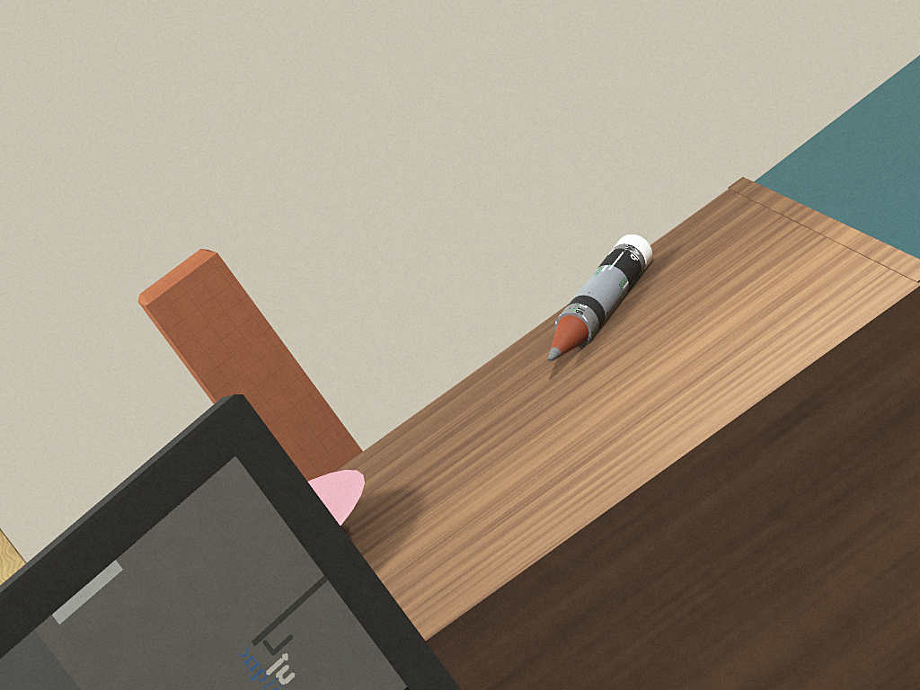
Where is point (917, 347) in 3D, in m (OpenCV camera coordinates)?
(0.137, 0.001, 0.866)

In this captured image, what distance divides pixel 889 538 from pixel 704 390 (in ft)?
0.253

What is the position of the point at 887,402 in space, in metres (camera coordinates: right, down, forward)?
(0.128, 0.017, 0.868)

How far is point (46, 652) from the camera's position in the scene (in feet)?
1.730

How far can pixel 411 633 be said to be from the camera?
0.564 m

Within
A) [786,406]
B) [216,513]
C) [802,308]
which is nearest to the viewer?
[216,513]

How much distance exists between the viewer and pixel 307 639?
552mm

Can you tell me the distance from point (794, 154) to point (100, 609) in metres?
5.068

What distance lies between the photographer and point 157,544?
54.0cm

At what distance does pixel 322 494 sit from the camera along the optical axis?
1048 mm

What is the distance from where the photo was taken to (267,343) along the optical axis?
1993 mm

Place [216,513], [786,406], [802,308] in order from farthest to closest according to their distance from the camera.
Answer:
[802,308] > [786,406] > [216,513]

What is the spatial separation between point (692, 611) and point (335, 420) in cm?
114.8

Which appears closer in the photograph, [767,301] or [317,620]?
[317,620]

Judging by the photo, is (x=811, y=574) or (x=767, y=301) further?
(x=767, y=301)

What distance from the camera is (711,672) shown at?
2.870ft

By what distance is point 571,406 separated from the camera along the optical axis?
0.994 m

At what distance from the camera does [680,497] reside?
2.838 feet

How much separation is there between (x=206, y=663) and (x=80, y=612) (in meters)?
0.027

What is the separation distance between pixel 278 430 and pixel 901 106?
3496mm

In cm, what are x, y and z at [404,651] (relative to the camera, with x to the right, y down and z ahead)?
(-1.1, 6.0, 56.2)

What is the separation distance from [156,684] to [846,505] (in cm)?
37.7
